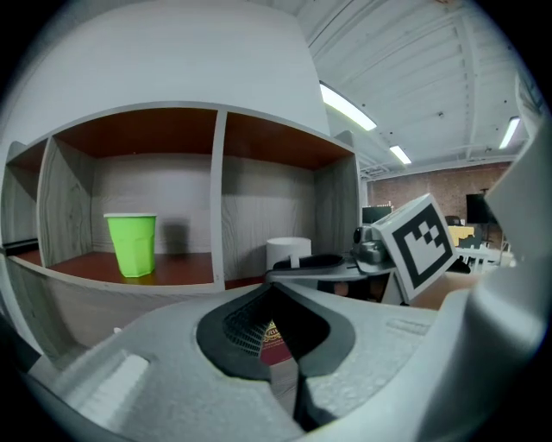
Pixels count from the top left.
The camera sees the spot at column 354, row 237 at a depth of 148 mm.
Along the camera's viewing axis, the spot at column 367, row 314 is 49 mm out.
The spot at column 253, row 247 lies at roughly 281 mm from the camera.
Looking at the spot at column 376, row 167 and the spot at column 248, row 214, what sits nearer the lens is the spot at column 248, row 214.
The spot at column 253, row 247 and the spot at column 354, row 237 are 202 mm apart.
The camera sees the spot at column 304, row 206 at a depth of 334 mm.
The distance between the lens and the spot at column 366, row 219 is 2071 mm.
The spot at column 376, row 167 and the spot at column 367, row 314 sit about 5055 mm from each other.
